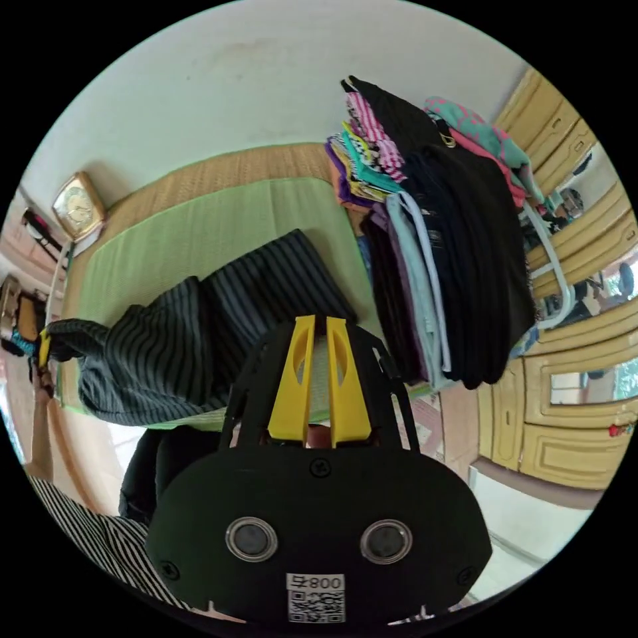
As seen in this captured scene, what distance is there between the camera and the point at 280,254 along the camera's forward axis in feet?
1.160

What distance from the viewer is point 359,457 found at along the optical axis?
0.047 metres

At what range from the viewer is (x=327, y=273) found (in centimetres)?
36.8

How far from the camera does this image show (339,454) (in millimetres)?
48

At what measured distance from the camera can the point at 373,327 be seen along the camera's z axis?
0.348 metres

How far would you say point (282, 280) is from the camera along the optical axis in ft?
1.148

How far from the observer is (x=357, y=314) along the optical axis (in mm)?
368

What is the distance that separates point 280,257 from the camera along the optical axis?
0.353m
